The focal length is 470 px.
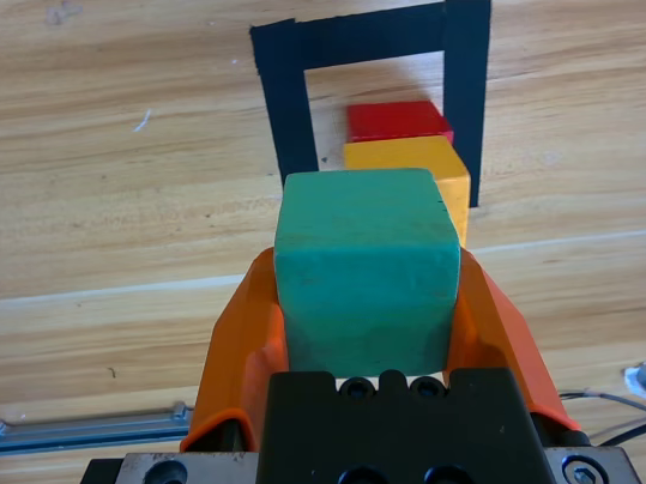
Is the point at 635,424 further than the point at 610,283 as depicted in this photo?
Yes

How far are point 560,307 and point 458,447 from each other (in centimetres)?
25.9

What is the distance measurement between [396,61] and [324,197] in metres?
0.117

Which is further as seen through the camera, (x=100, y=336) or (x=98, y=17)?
(x=100, y=336)

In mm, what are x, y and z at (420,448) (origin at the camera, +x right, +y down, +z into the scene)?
(14, 30, 67)

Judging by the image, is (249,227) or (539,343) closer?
(249,227)

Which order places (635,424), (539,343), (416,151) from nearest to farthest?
1. (416,151)
2. (539,343)
3. (635,424)

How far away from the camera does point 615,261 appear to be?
10.70 inches

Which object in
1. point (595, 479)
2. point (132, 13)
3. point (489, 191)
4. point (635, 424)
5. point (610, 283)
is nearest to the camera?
point (595, 479)

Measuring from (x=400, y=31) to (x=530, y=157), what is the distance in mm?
92

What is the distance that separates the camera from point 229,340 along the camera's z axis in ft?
0.335

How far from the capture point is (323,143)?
9.04 inches

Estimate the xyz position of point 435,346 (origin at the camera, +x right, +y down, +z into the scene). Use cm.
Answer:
(2.8, 2.6, 11.7)

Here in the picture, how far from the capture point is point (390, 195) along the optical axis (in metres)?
0.117

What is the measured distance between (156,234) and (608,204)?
0.805ft

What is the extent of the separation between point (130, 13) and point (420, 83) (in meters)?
0.129

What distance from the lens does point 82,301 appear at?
285 millimetres

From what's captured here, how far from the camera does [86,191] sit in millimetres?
243

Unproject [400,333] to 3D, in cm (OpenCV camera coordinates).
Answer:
(1.9, 2.2, 11.4)

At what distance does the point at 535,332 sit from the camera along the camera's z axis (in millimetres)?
303

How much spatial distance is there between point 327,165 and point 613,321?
0.215 metres

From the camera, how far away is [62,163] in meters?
0.234

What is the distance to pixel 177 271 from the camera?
27.2 cm
